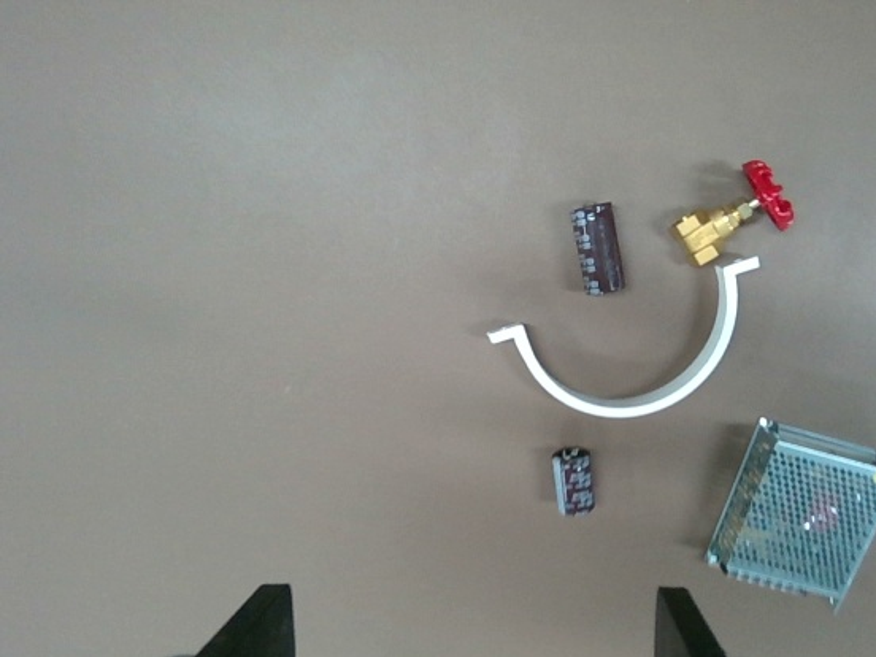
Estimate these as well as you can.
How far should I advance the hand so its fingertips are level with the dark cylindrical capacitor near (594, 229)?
The remaining forward travel before the fingers are even with the dark cylindrical capacitor near (594, 229) is 27.4cm.
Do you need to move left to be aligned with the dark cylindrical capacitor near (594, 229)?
No.
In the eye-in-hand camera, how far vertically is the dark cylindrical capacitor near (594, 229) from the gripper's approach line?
To line the gripper up with the dark cylindrical capacitor near (594, 229) in its own frame, it must move 14.8cm up.
